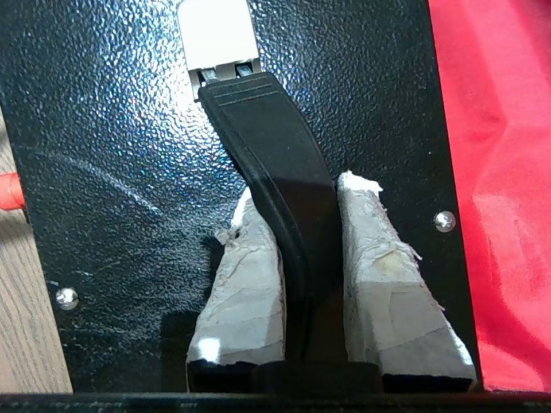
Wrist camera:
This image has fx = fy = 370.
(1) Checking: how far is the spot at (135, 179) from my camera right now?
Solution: roughly 144 mm
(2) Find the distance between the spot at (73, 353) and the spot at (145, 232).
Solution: roughly 55 mm
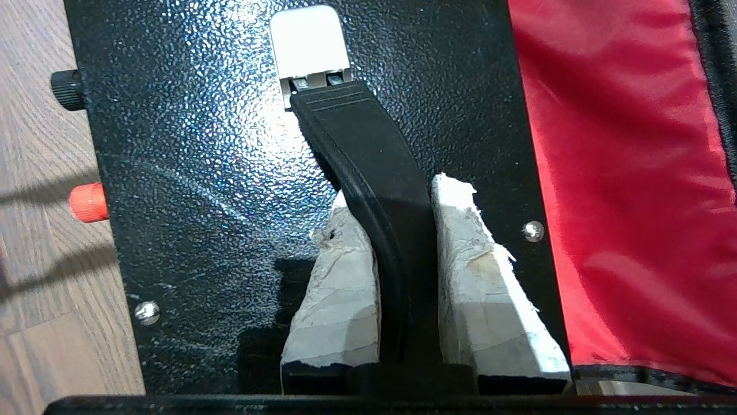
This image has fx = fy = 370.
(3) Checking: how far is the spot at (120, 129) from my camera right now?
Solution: roughly 141 mm
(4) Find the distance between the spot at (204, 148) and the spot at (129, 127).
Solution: roughly 29 mm
